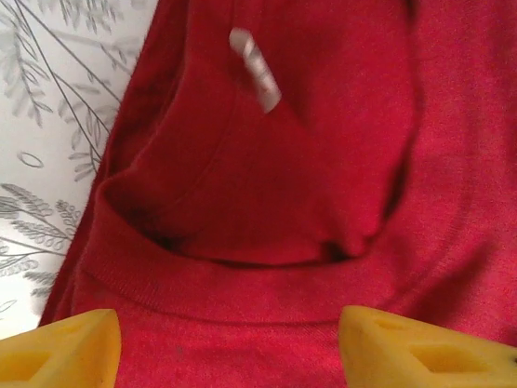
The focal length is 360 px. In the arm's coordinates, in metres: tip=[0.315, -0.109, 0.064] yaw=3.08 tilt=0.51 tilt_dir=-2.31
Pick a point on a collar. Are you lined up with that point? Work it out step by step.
Collar: pixel (229, 278)
Spot straight below the gripper: (202, 291)
Offset right in the picture: about 0.009 m
Offset up in the picture: about 0.004 m
Picture right, in the arm's axes = (cos(yaw), sin(yaw)) = (cos(3.08), sin(3.08)) = (-0.998, 0.062)
Picture up, in the arm's axes = (-sin(yaw), cos(yaw)) = (-0.062, -0.998)
Move = offset right * picture right + offset up * picture up = 0.009 * (-0.998, 0.062) + 0.004 * (-0.062, -0.998) = (-0.009, -0.003) m
Target = tip + move = (0.315, -0.109) + (-0.009, -0.003) = (0.306, -0.112) m
Distance to move = sqrt((-0.009)^2 + (-0.003)^2) = 0.009 m
Lined up (within 0.02 m)? 0.009 < 0.02, so yes
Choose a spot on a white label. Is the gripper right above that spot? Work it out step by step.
White label: pixel (255, 71)
Spot straight below the gripper: (202, 291)
Offset right in the picture: about 0.015 m
Offset up in the picture: about 0.070 m
Picture right, in the arm's axes = (cos(yaw), sin(yaw)) = (cos(3.08), sin(3.08)) = (-0.998, 0.062)
Picture up, in the arm's axes = (-sin(yaw), cos(yaw)) = (-0.062, -0.998)
Move = offset right * picture right + offset up * picture up = 0.015 * (-0.998, 0.062) + 0.070 * (-0.062, -0.998) = (-0.019, -0.069) m
Target = tip + move = (0.315, -0.109) + (-0.019, -0.069) = (0.296, -0.178) m
Distance to move = sqrt((-0.019)^2 + (-0.069)^2) = 0.072 m
Lined up (within 0.02 m)? 0.072 >= 0.02, so no
